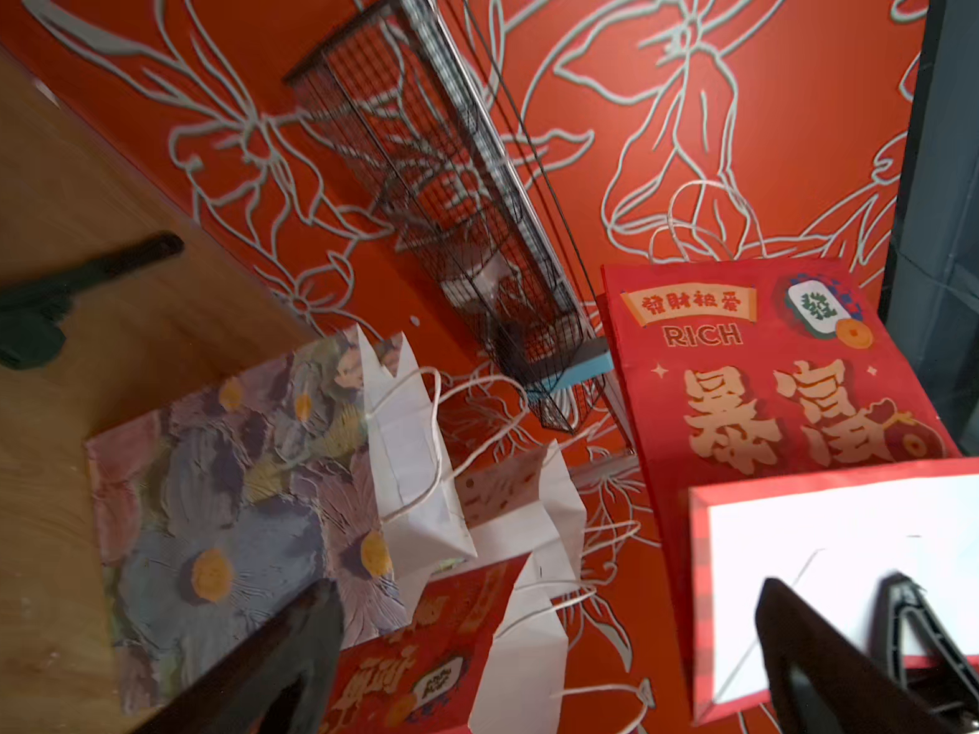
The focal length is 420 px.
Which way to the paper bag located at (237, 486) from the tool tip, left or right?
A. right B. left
B. left

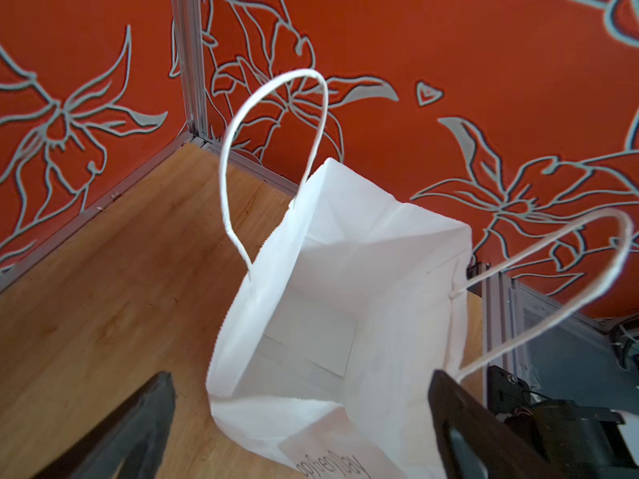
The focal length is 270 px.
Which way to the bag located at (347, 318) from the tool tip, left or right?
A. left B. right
B. right

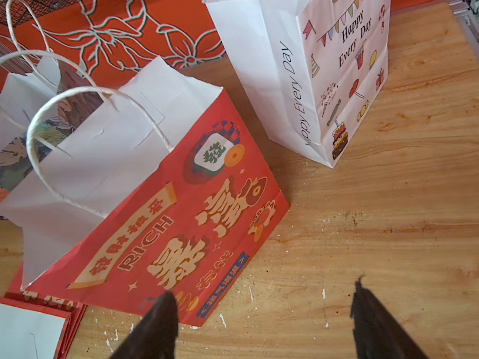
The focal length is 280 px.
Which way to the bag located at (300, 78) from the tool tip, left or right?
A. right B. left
A. right

